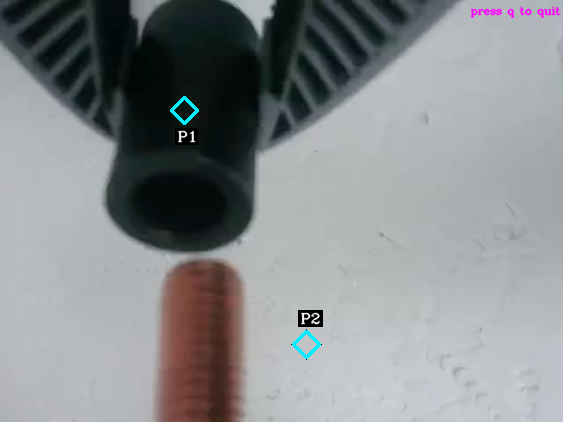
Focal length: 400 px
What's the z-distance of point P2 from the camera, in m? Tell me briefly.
It's about 0.202 meters away.
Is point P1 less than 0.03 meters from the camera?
nope
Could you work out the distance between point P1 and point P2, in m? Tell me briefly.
Roughly 0.166 meters in a straight line.
